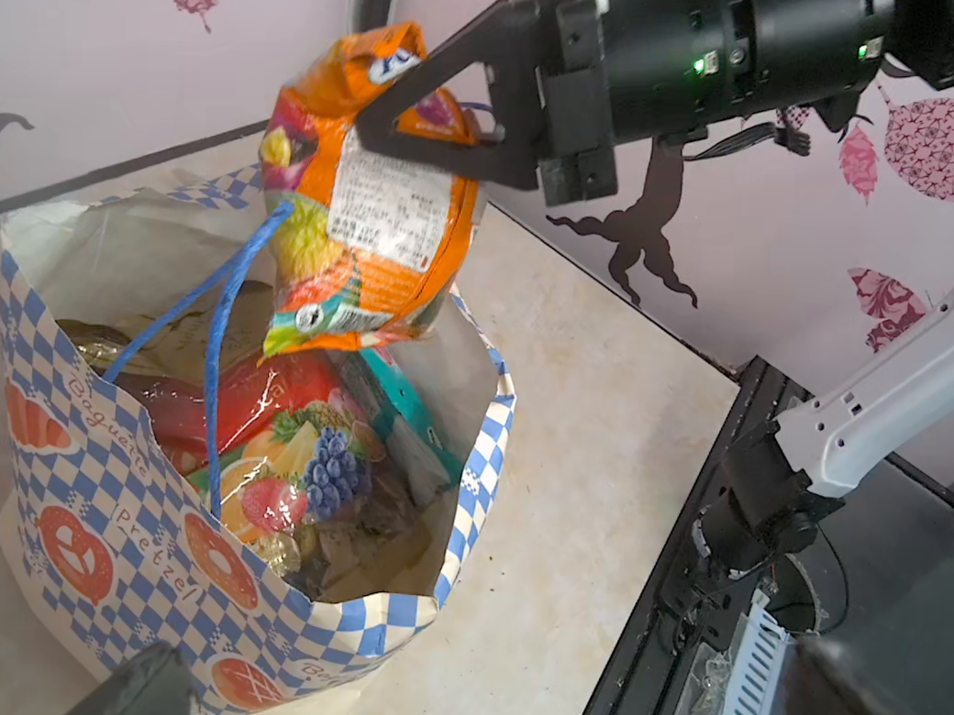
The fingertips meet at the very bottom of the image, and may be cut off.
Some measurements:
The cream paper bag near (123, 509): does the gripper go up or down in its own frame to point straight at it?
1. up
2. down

2. down

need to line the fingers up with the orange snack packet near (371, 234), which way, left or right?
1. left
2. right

1. left

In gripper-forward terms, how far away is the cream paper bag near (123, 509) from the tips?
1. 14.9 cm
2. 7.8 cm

1. 14.9 cm

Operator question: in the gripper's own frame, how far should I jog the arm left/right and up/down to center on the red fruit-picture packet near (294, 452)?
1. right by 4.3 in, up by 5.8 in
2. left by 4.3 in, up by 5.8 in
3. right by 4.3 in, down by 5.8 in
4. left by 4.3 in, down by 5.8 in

4. left by 4.3 in, down by 5.8 in

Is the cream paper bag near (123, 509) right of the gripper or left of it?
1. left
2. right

1. left

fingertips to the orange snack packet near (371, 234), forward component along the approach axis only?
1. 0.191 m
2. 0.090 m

1. 0.191 m

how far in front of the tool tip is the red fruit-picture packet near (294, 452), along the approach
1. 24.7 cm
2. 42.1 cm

1. 24.7 cm

